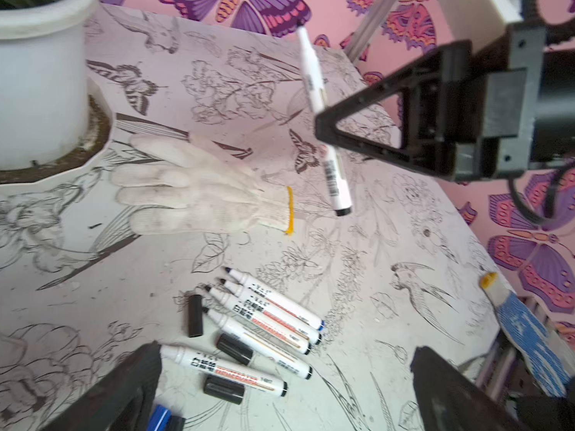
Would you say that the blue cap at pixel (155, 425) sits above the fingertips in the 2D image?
no
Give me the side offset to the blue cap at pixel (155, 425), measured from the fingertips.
0.098 m left
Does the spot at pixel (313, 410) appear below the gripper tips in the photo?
yes
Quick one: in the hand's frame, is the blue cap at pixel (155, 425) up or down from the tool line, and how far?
0.131 m down
